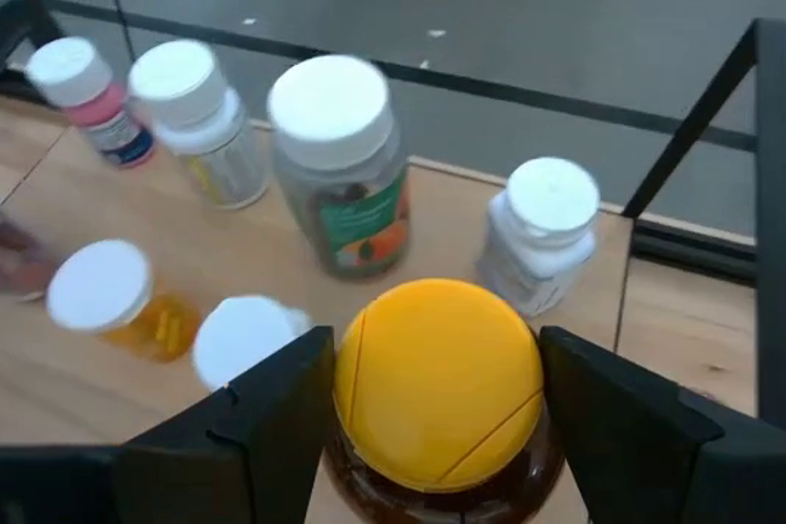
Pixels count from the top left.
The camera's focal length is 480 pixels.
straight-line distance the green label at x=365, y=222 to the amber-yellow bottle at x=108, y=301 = 12.2 centimeters
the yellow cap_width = 4.1 centimeters
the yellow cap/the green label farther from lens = the green label
